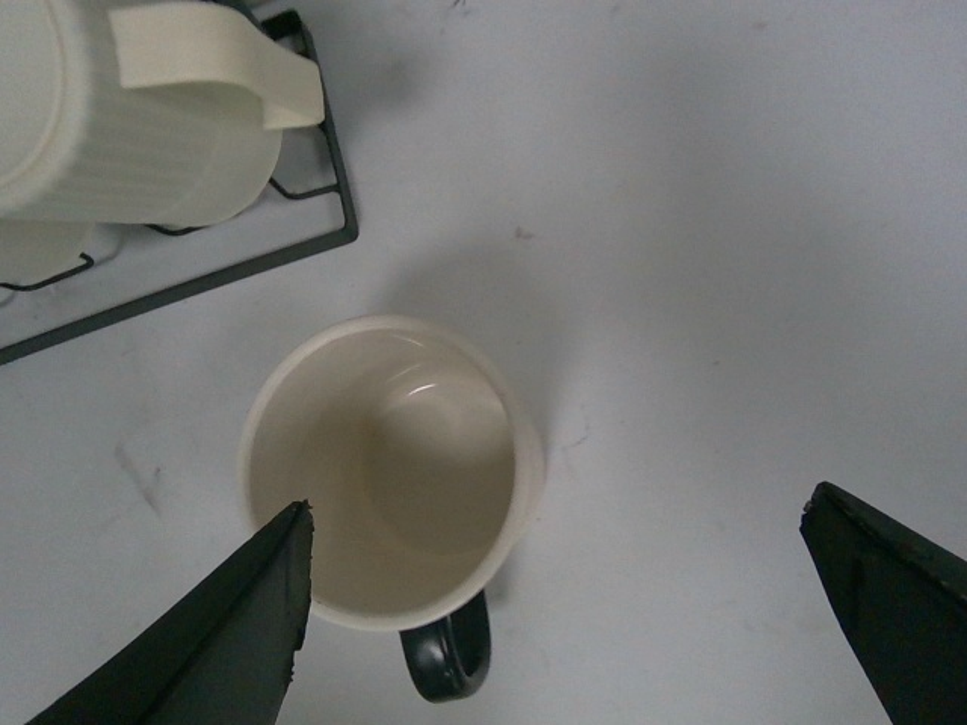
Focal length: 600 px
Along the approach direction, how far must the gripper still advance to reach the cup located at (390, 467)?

Approximately 0.133 m.

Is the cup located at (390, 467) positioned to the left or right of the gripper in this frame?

Left, no doubt.

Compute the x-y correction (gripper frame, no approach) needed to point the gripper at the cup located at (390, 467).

The gripper should go 0.050 m left and 0.101 m down.

